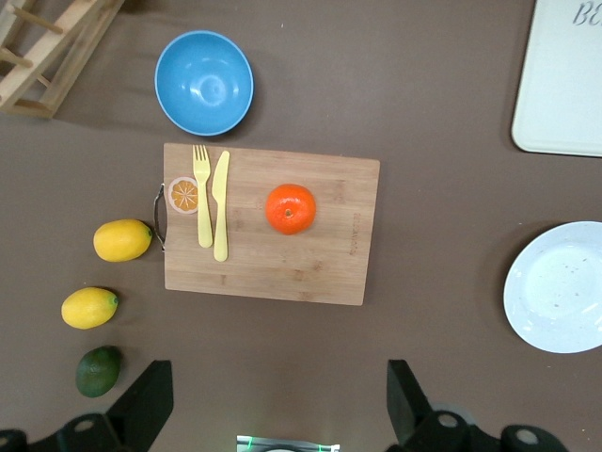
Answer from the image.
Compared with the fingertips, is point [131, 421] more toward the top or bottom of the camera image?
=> bottom
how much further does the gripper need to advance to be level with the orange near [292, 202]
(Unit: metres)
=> 0.356 m
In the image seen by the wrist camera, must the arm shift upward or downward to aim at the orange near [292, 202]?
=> up
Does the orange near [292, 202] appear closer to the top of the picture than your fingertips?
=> yes
